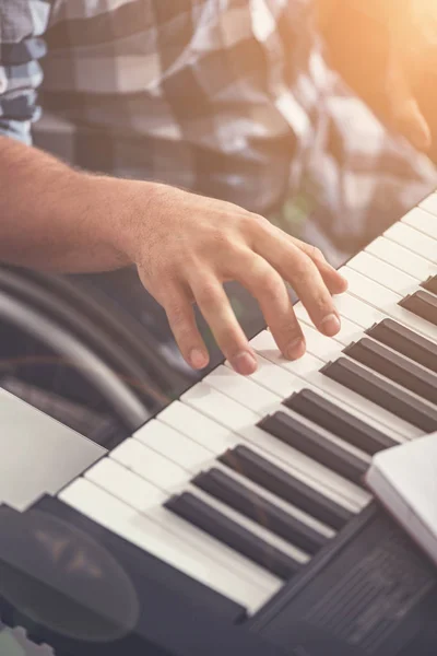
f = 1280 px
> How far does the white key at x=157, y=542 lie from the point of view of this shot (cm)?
70.2
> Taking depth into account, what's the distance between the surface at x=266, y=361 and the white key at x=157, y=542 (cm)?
16.0
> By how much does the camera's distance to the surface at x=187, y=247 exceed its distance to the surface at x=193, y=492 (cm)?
11.9
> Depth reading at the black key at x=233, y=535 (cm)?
70.5
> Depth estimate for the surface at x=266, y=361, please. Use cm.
81.2
